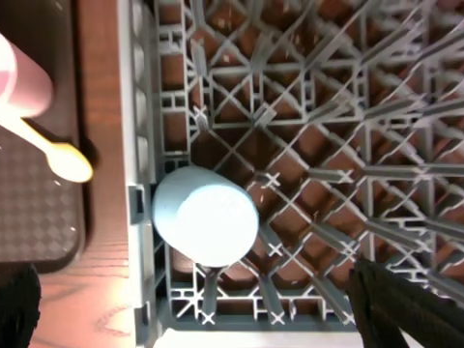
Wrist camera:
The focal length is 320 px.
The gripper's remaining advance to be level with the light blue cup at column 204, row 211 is 0.10 m.
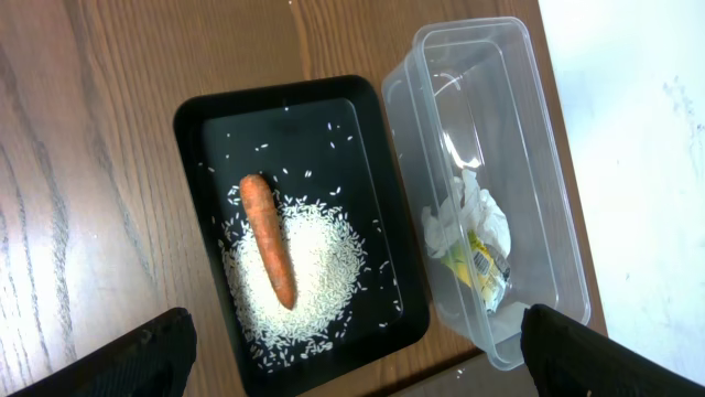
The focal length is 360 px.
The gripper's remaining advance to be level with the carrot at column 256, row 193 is 0.22 m.
